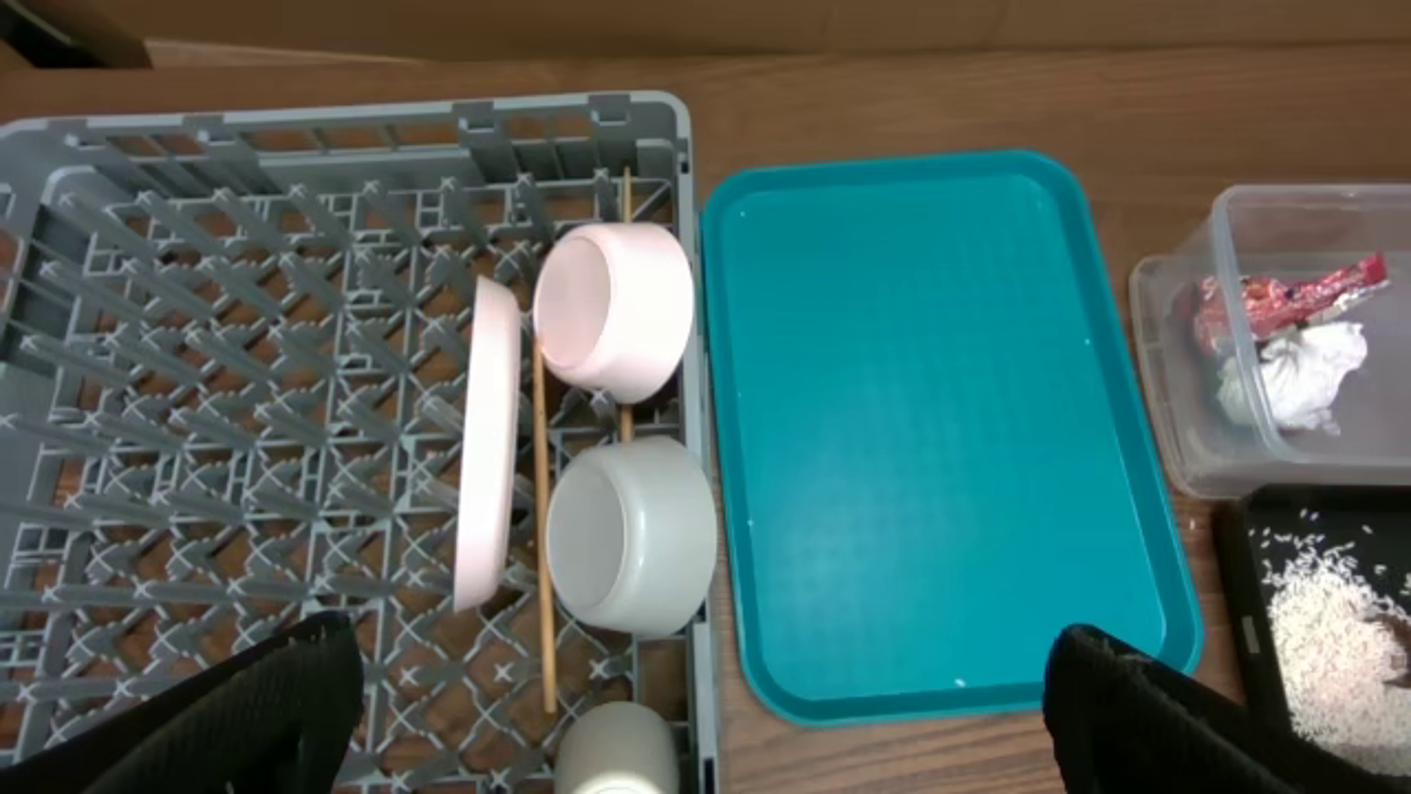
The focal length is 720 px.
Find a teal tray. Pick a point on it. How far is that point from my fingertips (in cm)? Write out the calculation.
Where the fingertips would meet: at (700, 653), depth ≈ 9.5 cm
Teal tray: at (949, 508), depth ≈ 50.2 cm
Forward = object depth − fingertip depth = 50.2 − 9.5 = 40.7 cm
Right of the fingertips ≈ 17.0 cm
Down from the fingertips ≈ 4.3 cm
Straight-line distance = √(forward² + right² + down²) = √(40.7² + 17.0² + 4.3²) = 44.3 cm
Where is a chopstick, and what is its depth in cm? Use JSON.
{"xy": [545, 598], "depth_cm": 43.9}
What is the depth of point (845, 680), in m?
0.469
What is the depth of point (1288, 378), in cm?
49.2
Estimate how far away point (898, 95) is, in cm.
61.8
